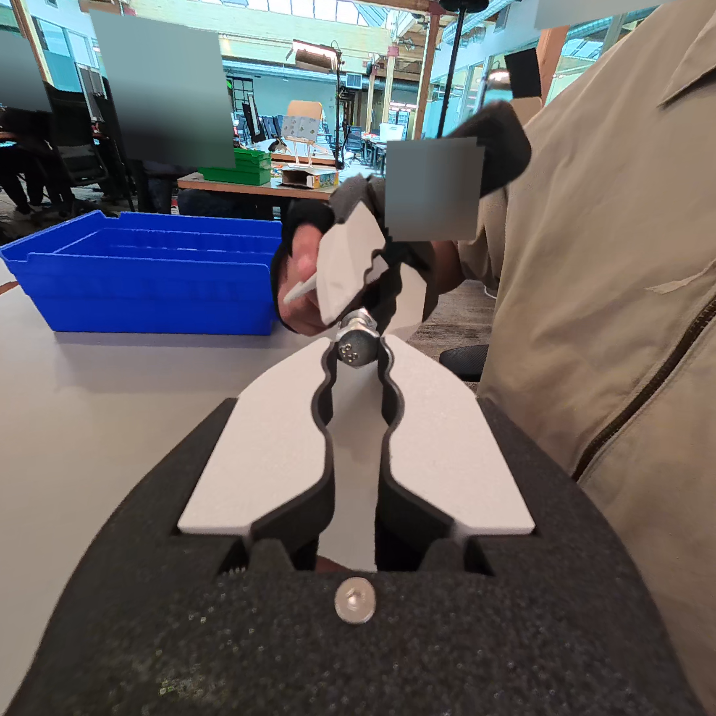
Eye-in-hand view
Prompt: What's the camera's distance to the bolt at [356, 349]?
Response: around 13 cm

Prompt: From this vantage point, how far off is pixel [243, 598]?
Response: around 5 cm

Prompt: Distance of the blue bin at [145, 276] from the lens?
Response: around 39 cm

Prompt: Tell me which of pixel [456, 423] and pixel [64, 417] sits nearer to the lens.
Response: pixel [456, 423]

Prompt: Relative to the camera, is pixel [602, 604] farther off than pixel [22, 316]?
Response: no

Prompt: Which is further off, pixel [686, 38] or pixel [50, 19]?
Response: pixel [50, 19]

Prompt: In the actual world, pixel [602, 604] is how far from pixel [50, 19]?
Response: around 851 cm

